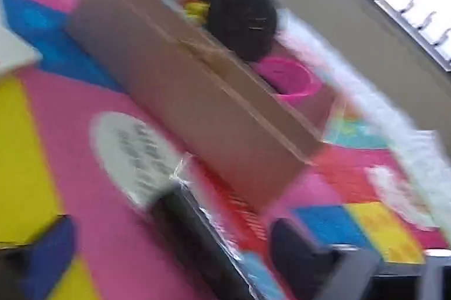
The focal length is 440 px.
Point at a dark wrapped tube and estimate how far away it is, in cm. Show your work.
Location: (206, 250)
Endpoints: (190, 270), (228, 242)
Span in pixels = sqrt((228 - 190)**2 + (270 - 242)**2) = 47 px
Real span ~ 2.2 cm
Distance from the camera = focal length * real span / span in pixels = 440 * 2.2 / 47 = 20.6 cm
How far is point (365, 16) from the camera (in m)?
2.070
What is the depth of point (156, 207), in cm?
20.5
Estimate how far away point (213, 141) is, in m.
0.283
